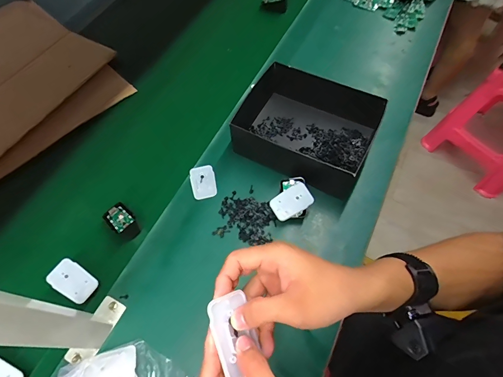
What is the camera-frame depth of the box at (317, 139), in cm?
59.9
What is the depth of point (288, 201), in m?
0.532
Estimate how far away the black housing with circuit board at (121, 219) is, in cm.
55.3
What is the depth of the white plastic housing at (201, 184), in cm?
58.6
